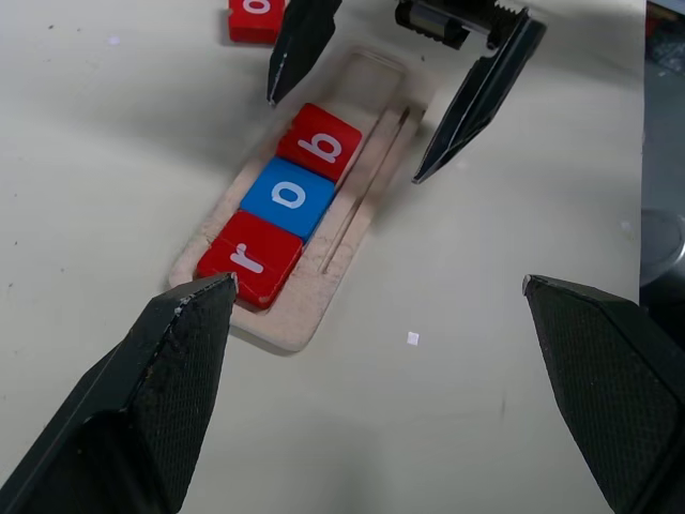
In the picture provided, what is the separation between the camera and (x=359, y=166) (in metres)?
0.20

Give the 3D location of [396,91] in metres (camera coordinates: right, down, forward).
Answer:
(0.029, -0.088, 0.221)

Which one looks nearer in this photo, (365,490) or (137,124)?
(365,490)

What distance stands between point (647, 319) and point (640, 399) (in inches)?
0.59

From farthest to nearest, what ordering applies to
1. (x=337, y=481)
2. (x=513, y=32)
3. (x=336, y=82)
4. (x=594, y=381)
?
(x=336, y=82)
(x=513, y=32)
(x=337, y=481)
(x=594, y=381)

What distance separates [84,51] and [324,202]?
0.14 m

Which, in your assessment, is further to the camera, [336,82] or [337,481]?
[336,82]

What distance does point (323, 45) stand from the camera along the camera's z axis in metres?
0.18

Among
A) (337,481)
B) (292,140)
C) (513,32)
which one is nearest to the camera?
(337,481)

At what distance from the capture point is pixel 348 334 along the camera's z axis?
0.16 metres

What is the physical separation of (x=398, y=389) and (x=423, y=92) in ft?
0.50

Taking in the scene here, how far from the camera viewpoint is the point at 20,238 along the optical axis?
15.9 cm

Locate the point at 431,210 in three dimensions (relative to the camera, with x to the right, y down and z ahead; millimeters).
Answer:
(41, -22, 194)

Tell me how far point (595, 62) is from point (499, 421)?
0.771 feet

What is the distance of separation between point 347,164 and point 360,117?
0.105ft

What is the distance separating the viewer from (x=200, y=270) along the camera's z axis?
0.522 feet

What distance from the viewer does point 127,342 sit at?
6.7 centimetres

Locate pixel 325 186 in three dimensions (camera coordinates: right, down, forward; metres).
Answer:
(-0.007, -0.031, 0.183)

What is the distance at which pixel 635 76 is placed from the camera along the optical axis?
0.26 m

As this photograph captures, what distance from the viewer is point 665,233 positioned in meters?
0.34

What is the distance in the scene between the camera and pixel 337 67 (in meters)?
0.22

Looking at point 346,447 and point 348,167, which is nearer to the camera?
point 346,447

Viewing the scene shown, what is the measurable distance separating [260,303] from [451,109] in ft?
0.34
